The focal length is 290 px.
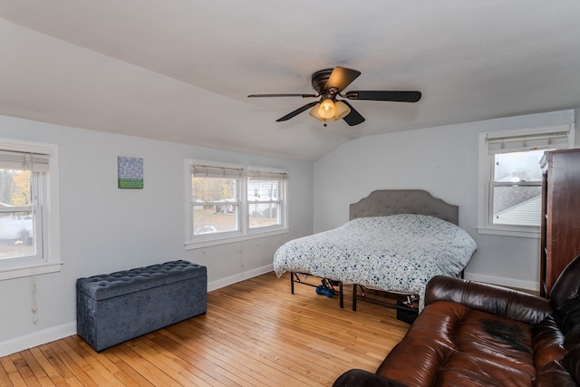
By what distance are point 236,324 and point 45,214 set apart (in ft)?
7.04

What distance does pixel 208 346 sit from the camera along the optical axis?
2.62 m

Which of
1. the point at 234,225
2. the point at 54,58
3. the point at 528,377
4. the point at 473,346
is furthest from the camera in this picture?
the point at 234,225

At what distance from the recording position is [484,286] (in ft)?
7.18

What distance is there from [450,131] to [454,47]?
278cm

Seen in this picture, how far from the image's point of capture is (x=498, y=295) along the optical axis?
209 cm

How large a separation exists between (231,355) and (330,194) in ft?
13.0

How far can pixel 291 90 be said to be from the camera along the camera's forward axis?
3008 millimetres

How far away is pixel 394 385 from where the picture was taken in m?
1.15

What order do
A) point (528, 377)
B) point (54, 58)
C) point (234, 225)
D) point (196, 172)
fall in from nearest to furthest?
point (528, 377) < point (54, 58) < point (196, 172) < point (234, 225)

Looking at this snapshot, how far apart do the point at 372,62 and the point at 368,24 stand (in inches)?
23.8

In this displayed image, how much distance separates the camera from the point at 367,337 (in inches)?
109

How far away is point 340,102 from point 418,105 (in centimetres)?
181

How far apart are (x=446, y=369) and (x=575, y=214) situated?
1468 millimetres

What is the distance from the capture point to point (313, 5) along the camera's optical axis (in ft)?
5.36

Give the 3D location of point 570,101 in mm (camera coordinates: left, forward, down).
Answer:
(-3390, 3465, -1106)

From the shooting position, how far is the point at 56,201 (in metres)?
2.74

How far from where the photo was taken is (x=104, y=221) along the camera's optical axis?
121 inches

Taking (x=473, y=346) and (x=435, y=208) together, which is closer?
(x=473, y=346)

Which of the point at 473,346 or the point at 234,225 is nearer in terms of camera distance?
the point at 473,346

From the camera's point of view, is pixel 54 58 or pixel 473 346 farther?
pixel 54 58

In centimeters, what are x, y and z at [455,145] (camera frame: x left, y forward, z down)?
(-262, 454, -76)

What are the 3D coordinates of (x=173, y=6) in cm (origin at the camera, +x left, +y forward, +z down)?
(66, 162, -106)
